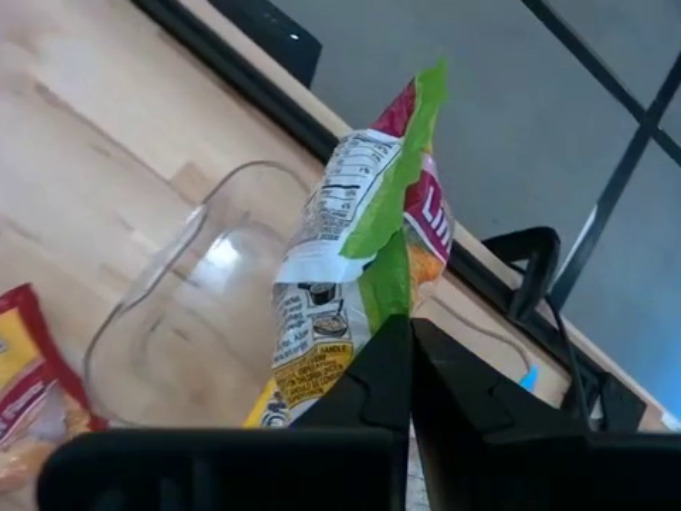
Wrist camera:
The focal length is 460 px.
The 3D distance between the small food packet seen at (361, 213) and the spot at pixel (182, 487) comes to 0.09 meters.
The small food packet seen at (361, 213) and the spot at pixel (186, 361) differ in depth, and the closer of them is the small food packet seen at (361, 213).
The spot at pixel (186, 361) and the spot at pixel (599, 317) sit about 1.60 meters from each other.
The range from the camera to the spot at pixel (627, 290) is 1.63 meters.
